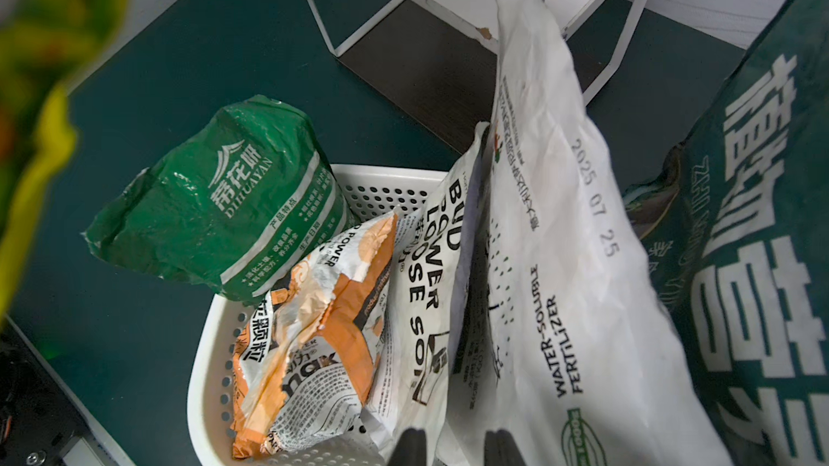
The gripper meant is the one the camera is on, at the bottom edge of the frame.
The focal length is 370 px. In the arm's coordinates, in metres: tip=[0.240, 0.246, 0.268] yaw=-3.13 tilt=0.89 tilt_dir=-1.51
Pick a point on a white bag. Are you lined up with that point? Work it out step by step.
White bag: pixel (572, 374)
Spot straight below the gripper: (459, 435)
Offset right in the image ≈ 0.036 m
Offset up in the image ≈ 0.020 m
Image right, in the arm's axes = (cos(yaw), sin(yaw)) = (cos(-3.13), sin(-3.13)) = (-1.000, -0.012)
Image up, in the arm's axes = (-sin(yaw), cos(yaw)) = (0.012, -1.000)
Move = offset right × image right + offset up × image up = 0.036 × (-1.000, -0.012) + 0.020 × (0.012, -1.000) = (-0.036, -0.020) m
New position = tip + move = (0.240, 0.246) + (-0.036, -0.020) = (0.204, 0.226) m
Distance to move = √((-0.036)² + (-0.020)²) = 0.041 m
Lined up (within 0.02 m)? 0.041 ≥ 0.02, so no
